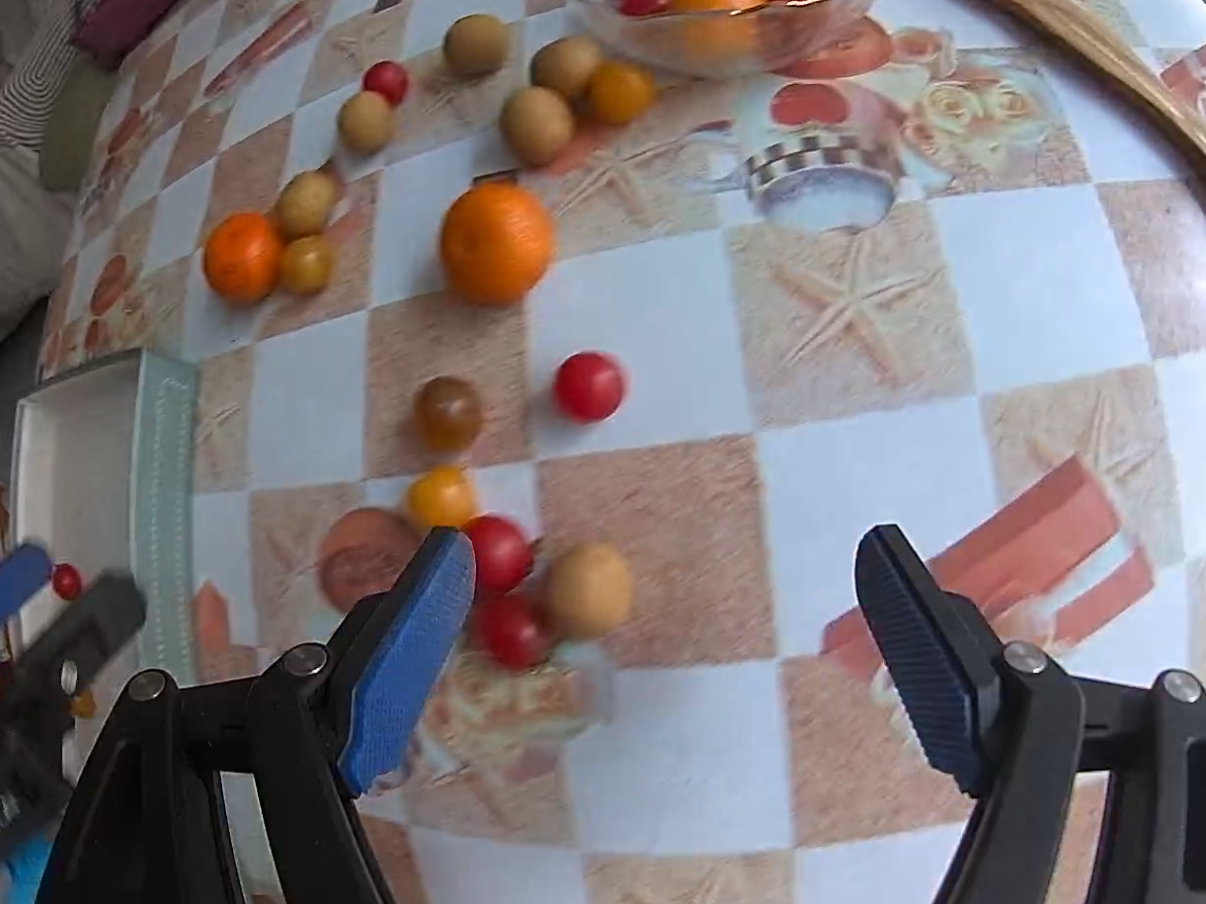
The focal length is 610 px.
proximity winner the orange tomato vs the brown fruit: The brown fruit.
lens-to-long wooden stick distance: 154 millimeters.
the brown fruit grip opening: 22 millimeters.
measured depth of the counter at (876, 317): 167 millimeters.
